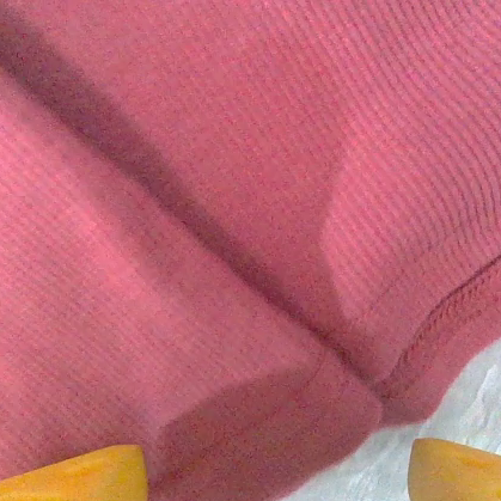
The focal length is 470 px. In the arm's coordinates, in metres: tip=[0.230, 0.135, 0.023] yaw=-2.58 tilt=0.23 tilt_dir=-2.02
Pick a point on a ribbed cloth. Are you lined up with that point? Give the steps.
Ribbed cloth: at (221, 236)
Where the gripper would land: (272, 445)
Offset right in the picture ≈ -0.007 m
Offset up in the picture ≈ 0.045 m
Picture right, in the arm's axes = (cos(yaw), sin(yaw)) = (cos(-2.58), sin(-2.58)) = (-0.846, -0.533)
Picture up, in the arm's axes = (-sin(yaw), cos(yaw)) = (0.533, -0.846)
Move = offset right · picture right + offset up · picture up = -0.007 · (-0.846, -0.533) + 0.045 · (0.533, -0.846) = (0.030, -0.034) m
New position = tip + move = (0.230, 0.135) + (0.030, -0.034) = (0.260, 0.101) m
Distance to move = √(0.030² + (-0.034)²) = 0.045 m
Lined up (within 0.02 m)? 0.045 ≥ 0.02, so no
